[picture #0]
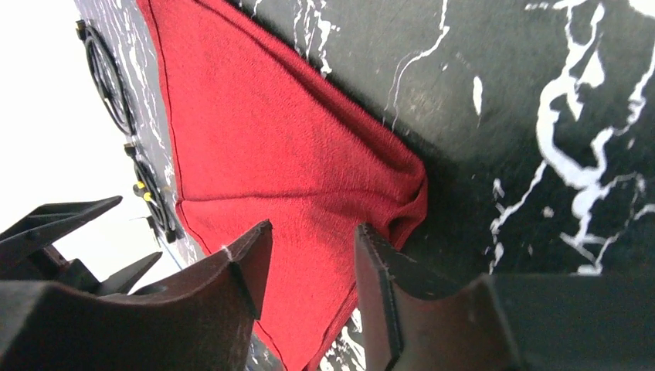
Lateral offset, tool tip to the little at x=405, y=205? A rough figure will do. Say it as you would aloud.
Right four centimetres
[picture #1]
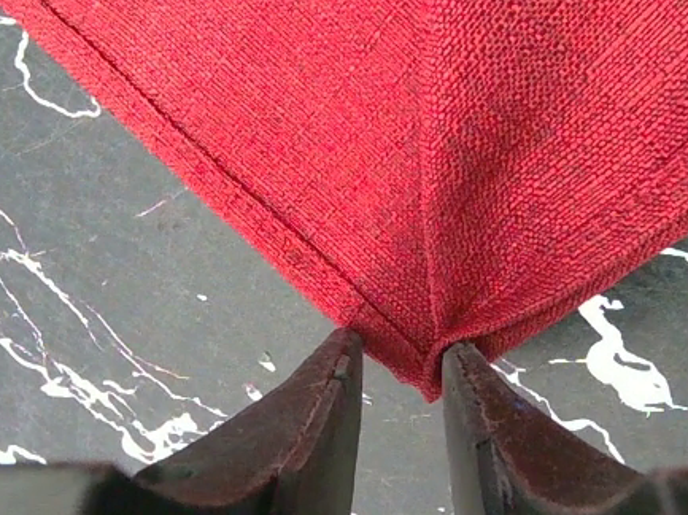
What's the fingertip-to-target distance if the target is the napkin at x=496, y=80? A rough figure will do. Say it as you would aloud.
Six centimetres
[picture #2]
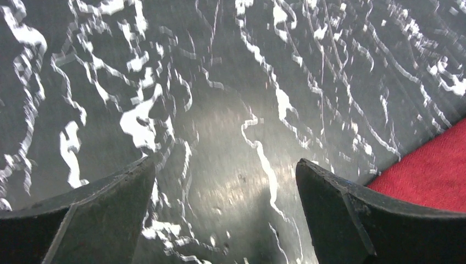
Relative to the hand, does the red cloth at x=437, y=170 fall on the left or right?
Right
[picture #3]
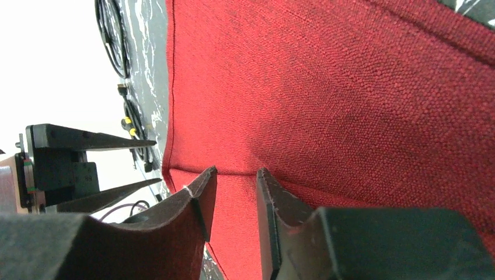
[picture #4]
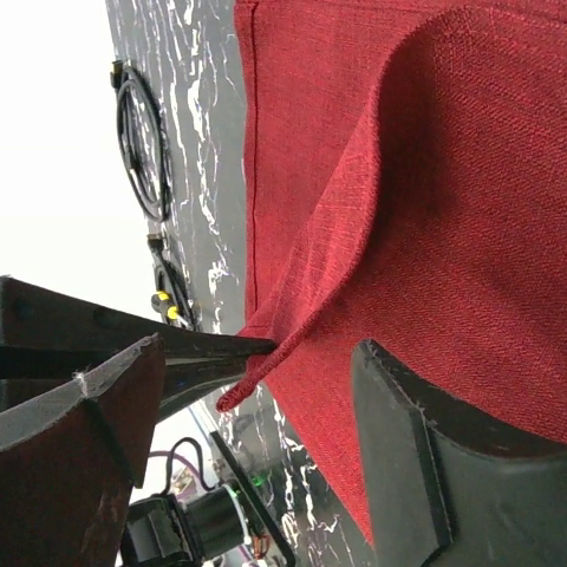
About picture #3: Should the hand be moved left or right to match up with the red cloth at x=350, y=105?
Right
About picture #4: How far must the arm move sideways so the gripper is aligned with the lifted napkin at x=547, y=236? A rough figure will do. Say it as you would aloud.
Right eight centimetres
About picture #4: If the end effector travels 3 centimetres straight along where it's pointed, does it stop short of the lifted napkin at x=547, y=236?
No
